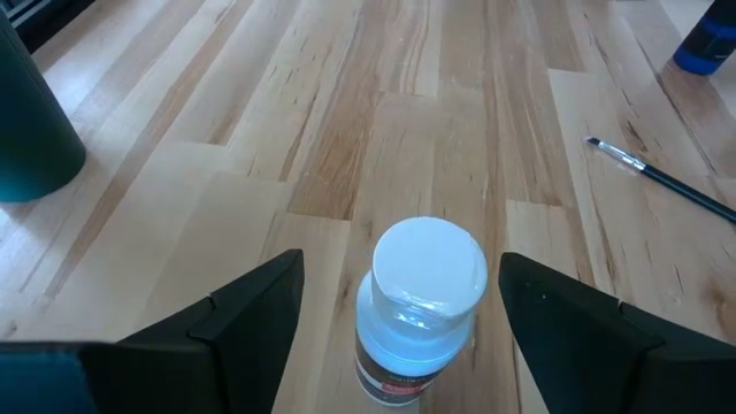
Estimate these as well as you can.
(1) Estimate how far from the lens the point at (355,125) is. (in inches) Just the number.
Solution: 10.1
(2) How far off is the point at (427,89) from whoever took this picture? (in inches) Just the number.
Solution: 11.1
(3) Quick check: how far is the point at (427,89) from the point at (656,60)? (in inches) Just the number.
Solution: 8.2
